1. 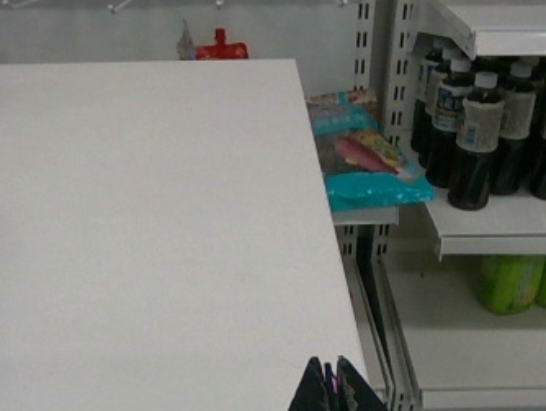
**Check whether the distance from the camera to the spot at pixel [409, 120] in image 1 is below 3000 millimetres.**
Yes

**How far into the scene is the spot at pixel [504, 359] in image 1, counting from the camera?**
1110 millimetres

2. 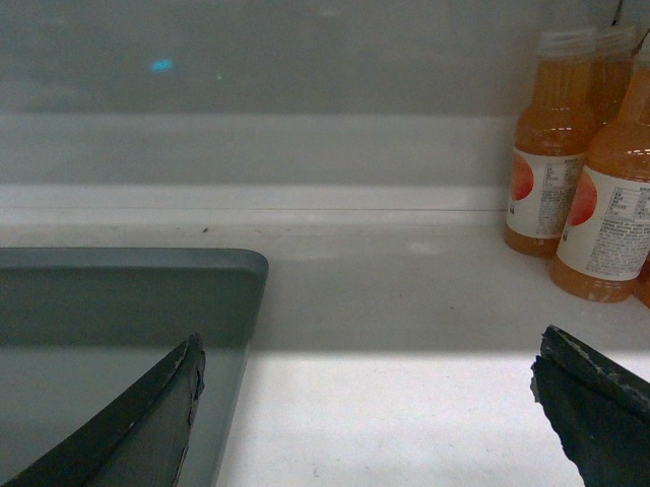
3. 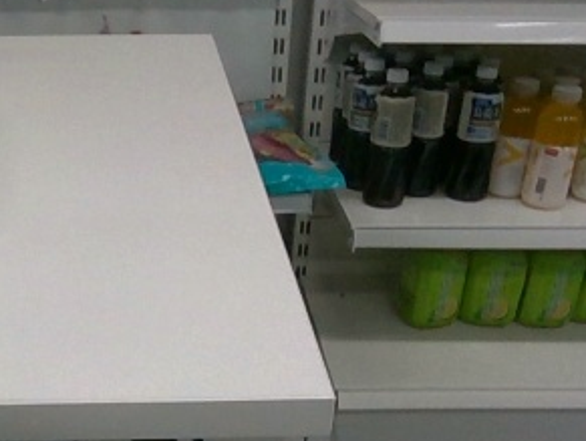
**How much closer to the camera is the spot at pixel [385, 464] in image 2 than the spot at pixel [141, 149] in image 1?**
291 millimetres

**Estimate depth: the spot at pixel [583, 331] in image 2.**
311 millimetres

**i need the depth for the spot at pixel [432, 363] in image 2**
283 millimetres

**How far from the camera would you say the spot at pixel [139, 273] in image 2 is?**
372 millimetres

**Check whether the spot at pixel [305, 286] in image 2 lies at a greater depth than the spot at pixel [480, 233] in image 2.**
No

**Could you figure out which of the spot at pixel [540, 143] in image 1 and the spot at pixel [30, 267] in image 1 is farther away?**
The spot at pixel [540, 143] in image 1

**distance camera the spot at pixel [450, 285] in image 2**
365 millimetres

